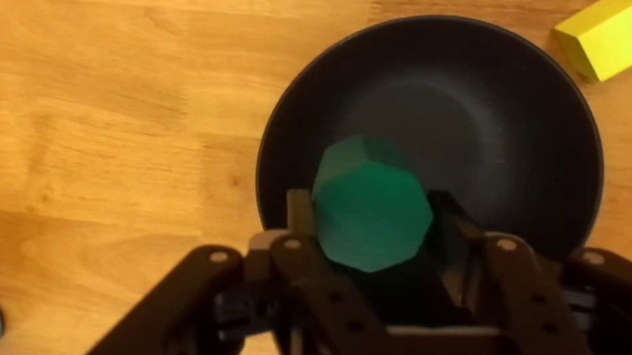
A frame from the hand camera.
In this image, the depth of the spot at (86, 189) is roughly 34.2 cm.
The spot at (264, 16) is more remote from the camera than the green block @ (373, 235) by 13.7 cm.
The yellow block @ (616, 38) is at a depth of 26.3 cm.
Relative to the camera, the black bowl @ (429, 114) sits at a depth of 30.6 cm.
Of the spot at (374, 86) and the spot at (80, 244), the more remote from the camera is the spot at (80, 244).
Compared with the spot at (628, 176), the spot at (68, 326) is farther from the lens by 6.8 cm.
